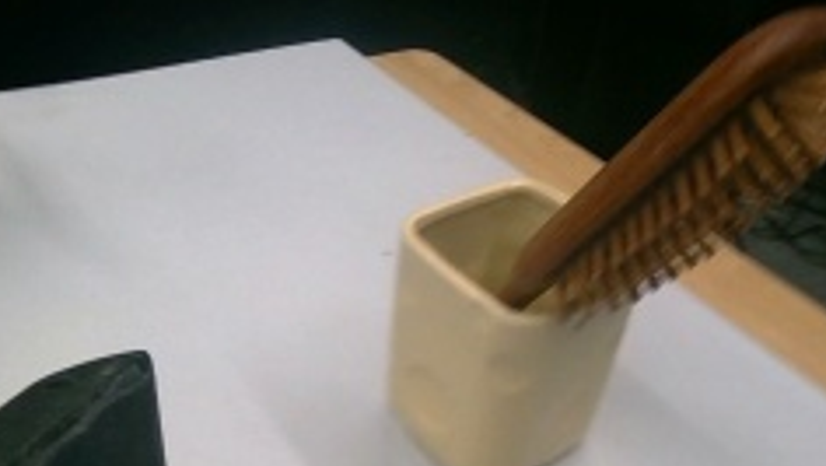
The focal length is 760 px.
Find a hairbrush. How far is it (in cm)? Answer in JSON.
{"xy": [743, 134], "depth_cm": 21.6}
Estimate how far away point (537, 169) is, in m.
0.61
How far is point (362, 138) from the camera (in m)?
0.58
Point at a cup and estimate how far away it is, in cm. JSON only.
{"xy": [502, 369], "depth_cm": 28.9}
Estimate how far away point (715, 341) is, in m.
0.45
